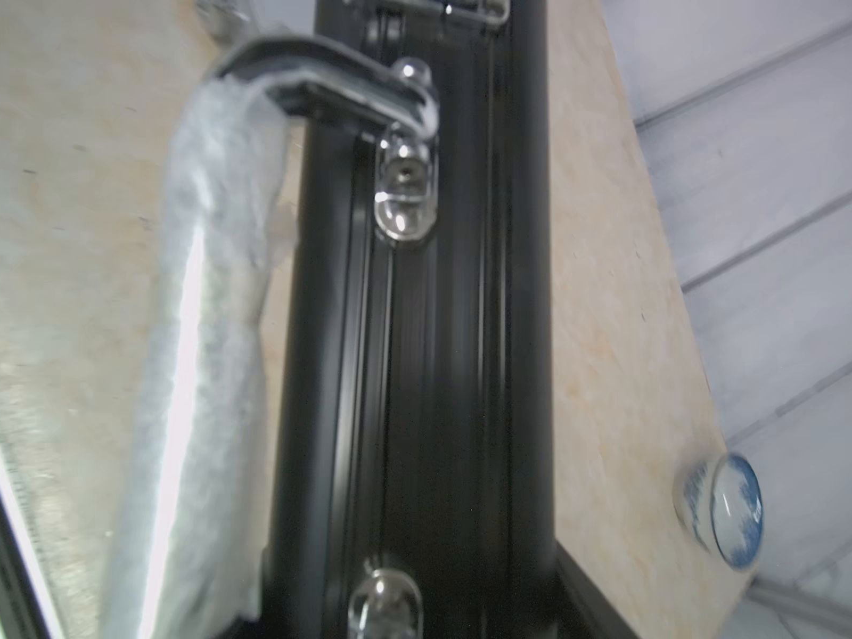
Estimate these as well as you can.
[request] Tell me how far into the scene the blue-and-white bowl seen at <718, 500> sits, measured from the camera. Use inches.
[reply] About 15.4 inches.
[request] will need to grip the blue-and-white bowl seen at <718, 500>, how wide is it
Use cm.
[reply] About 9.9 centimeters.
